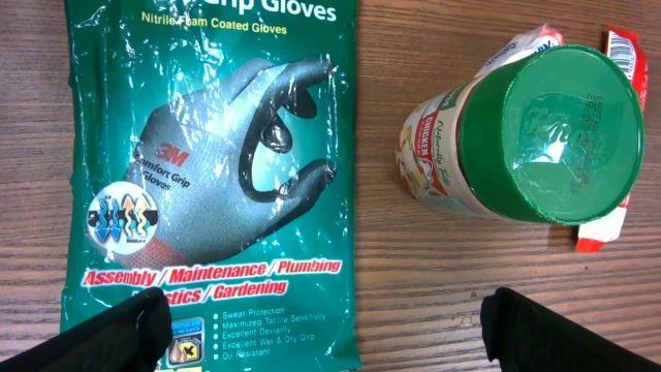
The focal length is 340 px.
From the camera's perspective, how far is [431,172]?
0.506 ft

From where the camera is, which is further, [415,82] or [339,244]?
[415,82]

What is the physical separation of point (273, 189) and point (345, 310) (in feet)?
0.240

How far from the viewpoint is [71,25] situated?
0.143 m

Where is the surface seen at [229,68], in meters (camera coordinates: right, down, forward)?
(-0.047, -0.055, 0.156)

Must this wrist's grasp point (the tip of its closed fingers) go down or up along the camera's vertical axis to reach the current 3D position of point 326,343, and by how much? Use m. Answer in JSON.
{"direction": "down", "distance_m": 0.046}

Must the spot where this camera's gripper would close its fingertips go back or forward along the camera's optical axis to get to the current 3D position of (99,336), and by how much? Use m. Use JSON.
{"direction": "back", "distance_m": 0.027}

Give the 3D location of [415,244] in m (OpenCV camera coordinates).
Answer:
(0.050, 0.034, 0.198)

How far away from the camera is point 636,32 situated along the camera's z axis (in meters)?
0.238

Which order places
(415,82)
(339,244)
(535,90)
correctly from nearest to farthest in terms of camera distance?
(535,90)
(339,244)
(415,82)

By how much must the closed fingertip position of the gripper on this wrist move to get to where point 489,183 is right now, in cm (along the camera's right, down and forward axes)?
(5.9, -3.5, 2.8)

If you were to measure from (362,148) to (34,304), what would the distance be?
0.176 metres

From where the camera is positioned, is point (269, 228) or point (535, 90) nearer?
point (535, 90)

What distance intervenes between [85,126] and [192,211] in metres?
0.058

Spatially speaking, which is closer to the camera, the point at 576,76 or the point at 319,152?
the point at 576,76

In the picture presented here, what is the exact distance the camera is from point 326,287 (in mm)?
170

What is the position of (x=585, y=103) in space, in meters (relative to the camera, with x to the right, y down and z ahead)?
(0.094, -0.031, 0.123)

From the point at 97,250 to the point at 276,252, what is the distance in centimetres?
7.7

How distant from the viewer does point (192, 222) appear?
0.501 ft

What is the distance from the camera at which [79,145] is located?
0.145 meters

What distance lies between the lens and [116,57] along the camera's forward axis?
0.479 ft

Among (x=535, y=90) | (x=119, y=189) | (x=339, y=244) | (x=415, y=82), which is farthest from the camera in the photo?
(x=415, y=82)

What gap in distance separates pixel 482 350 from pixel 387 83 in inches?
6.91

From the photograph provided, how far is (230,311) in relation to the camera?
156mm

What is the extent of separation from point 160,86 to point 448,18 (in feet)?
0.550

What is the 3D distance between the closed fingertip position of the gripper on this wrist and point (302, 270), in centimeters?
7.3

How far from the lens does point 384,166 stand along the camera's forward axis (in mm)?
193
